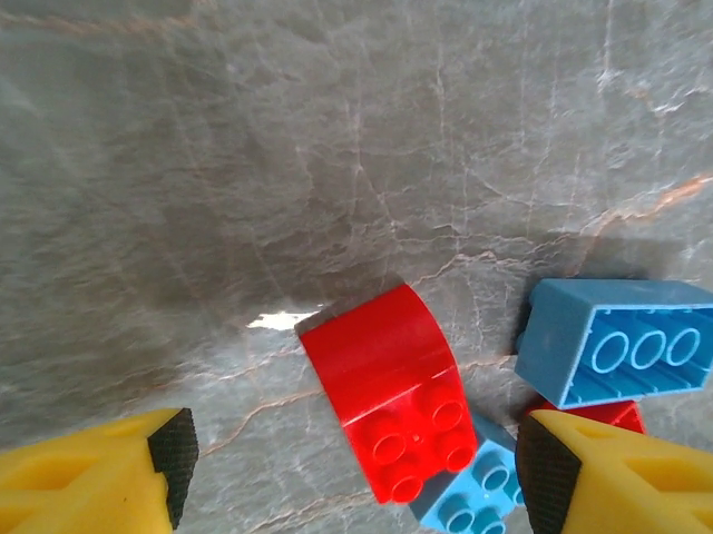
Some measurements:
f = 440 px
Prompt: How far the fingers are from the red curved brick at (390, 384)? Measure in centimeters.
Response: about 1.5 centimetres

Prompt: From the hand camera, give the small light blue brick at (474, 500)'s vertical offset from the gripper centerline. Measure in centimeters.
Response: down 4.5 centimetres

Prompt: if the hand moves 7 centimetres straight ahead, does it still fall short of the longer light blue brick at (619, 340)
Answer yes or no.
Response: no

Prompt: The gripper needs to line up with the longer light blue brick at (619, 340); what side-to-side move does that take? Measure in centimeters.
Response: right 7.5 centimetres

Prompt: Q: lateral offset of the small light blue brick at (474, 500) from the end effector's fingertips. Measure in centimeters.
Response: right 3.5 centimetres

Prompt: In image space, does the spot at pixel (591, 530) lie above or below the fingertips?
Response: below

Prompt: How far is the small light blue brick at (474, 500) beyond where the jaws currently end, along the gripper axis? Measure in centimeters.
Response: about 1.7 centimetres

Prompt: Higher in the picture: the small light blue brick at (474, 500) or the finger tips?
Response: the finger tips

